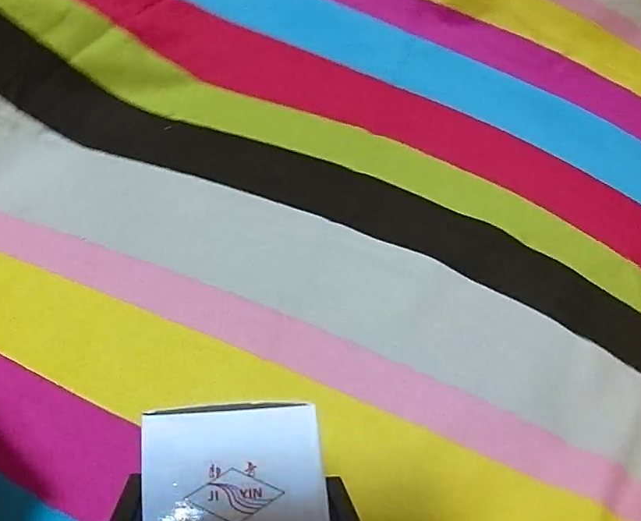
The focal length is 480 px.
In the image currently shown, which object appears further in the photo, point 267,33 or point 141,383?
point 267,33

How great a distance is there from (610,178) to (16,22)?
40.2cm

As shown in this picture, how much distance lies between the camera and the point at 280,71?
0.307 metres

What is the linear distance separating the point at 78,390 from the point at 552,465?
19.4 centimetres

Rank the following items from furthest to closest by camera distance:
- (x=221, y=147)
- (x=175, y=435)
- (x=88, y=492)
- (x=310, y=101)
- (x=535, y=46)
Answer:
(x=535, y=46) → (x=310, y=101) → (x=221, y=147) → (x=88, y=492) → (x=175, y=435)

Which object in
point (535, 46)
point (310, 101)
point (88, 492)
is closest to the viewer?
point (88, 492)

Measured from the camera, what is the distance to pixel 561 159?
30.9 centimetres

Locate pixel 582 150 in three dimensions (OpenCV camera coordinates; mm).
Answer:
(196, -90, 315)

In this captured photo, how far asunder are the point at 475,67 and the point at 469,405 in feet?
0.878

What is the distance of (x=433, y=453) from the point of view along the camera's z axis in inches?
6.56

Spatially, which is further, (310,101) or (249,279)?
(310,101)

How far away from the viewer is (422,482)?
6.25 inches

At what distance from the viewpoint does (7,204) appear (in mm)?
210

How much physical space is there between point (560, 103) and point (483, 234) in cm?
17.4

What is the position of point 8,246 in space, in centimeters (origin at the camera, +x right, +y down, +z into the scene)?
(-14.7, -1.3, 19.5)

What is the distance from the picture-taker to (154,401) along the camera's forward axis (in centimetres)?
16.2

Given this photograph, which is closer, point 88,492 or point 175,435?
point 175,435

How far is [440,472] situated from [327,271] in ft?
0.320

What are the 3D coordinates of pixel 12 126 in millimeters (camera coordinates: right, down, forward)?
(-167, -86, 226)

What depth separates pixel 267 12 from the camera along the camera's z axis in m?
0.325

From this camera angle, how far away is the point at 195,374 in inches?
6.74

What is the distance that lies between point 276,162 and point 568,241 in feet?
0.571

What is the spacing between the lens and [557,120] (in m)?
0.324
